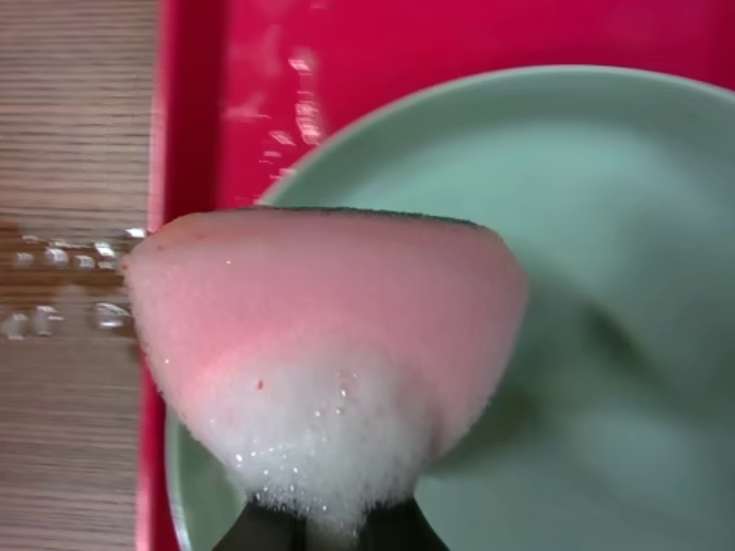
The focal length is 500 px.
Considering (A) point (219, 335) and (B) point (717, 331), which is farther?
(B) point (717, 331)

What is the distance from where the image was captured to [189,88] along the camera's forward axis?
136 mm

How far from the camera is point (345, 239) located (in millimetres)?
78

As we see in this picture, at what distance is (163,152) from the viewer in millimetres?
130

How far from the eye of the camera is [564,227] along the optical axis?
0.130m

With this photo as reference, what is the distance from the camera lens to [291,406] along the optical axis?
0.235 feet

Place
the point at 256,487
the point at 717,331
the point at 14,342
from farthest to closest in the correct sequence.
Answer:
the point at 14,342
the point at 717,331
the point at 256,487

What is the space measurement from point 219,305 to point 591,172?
96 mm

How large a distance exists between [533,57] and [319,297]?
0.103 metres

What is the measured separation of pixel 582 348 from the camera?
134 millimetres

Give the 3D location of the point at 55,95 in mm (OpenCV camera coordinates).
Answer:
(-98, -57, 150)

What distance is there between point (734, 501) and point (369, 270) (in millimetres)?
123

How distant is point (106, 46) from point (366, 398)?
0.465 ft

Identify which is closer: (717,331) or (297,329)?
(297,329)

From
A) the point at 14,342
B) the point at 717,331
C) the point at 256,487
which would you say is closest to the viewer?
the point at 256,487

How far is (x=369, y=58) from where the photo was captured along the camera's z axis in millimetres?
141

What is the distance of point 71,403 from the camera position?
0.494 feet

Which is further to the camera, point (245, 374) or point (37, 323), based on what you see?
point (37, 323)

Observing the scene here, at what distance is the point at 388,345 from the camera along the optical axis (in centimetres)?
7.5

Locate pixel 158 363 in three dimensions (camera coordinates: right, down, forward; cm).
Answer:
(-3.4, 1.4, 7.9)

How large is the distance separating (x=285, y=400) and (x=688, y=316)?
0.112m

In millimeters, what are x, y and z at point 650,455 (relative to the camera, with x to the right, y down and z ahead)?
(74, 47, 133)

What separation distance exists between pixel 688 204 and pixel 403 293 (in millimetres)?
90
